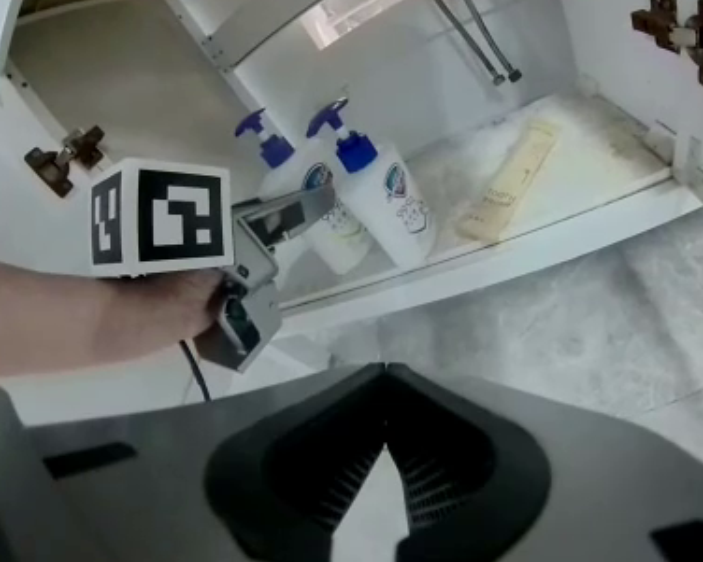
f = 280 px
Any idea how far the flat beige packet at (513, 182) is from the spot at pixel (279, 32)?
Around 51.6 centimeters.
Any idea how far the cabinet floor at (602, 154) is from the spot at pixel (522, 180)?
Around 9.4 centimeters.
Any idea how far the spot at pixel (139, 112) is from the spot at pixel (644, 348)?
Around 75.4 centimeters.
